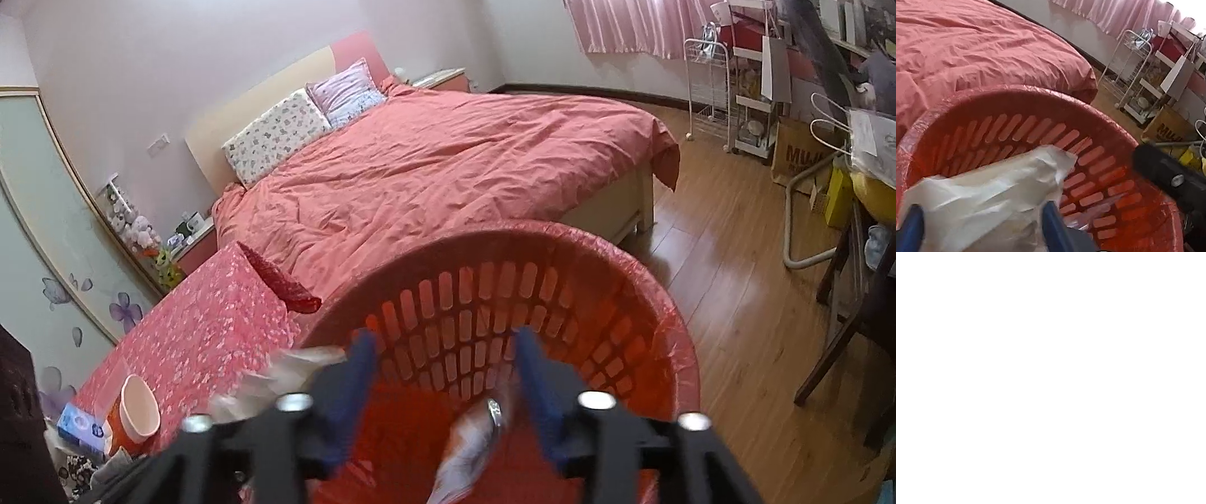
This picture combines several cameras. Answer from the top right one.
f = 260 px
Question: depth of the red slotted basket at (x=1028, y=117) relative to the point at (x=989, y=176), how much more
A rough figure will do.
Answer: roughly 20 cm

Question: Find the difference in distance from the camera, the point at (x=1176, y=28) versus the bed at (x=921, y=44). A rough figure will do.
Answer: roughly 86 cm

Question: If you stretched a string from the bed at (x=921, y=44) straight to the red slotted basket at (x=1028, y=117), how long would it be? A rough figure will do.
Answer: roughly 61 cm

Question: What distance separates the point at (x=897, y=240) from the camera? A rough figure will do.
Answer: roughly 7 cm

Question: Tell me how far into the scene the crumpled white paper wad at (x=985, y=241) sits, measured from the camera. A rough figure will do.
Answer: roughly 9 cm

